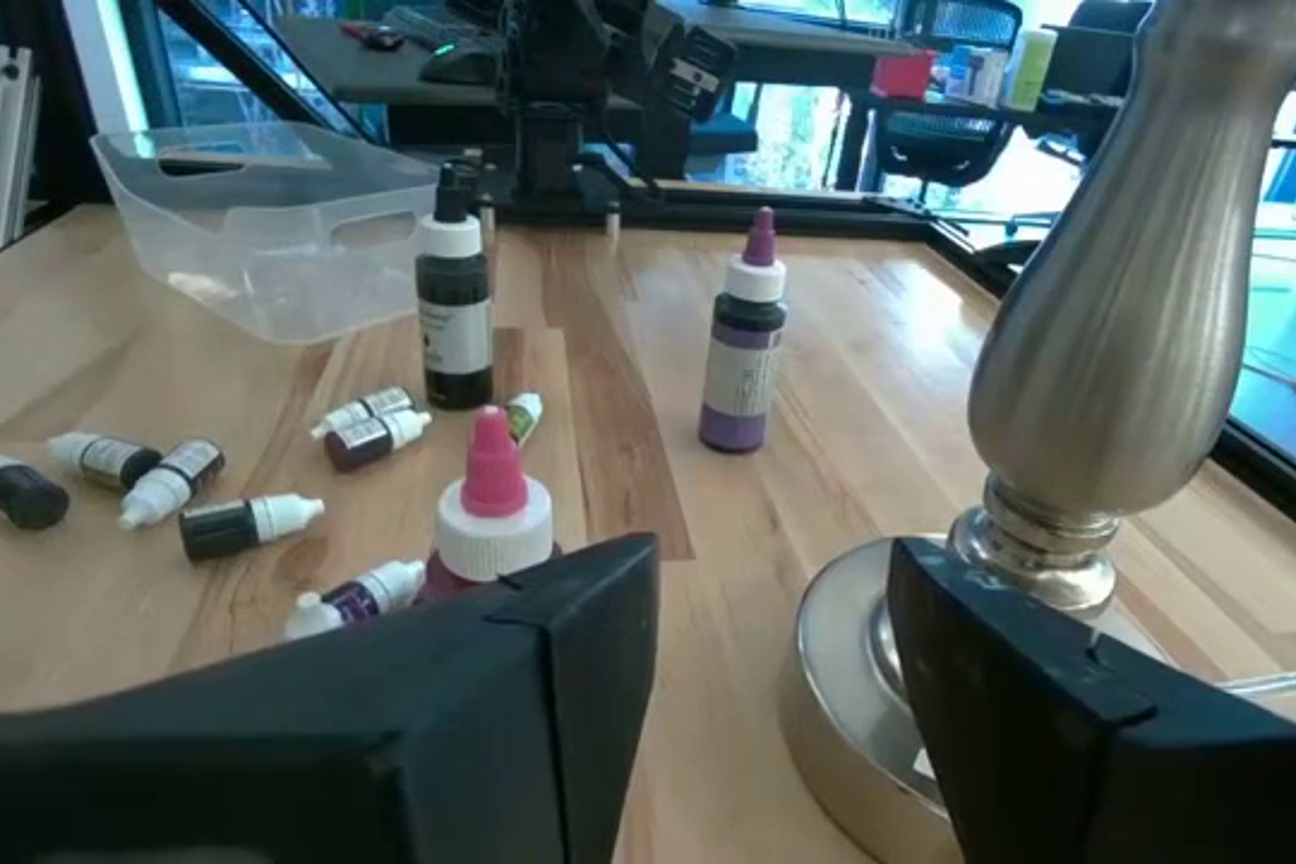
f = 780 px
### In normalised coordinates running from -1 at the right edge to +1 at the left edge, is the dark bottle at (447,265)'s horizontal coordinate negative or positive?
Positive.

### A scanner reads this picture one horizontal line at a time, beginning with the top line. Which of the dark bottle at (447,265) or the white cap at (159,493) does it reach first?
The dark bottle.

### To push the dark bottle at (447,265) off the nearer of the photo's left and right edges, which side of it do I poke, right or left?
Right.

### If this photo were flipped horizontally, which side would the white cap at (159,493) be on, right or left?
Right.

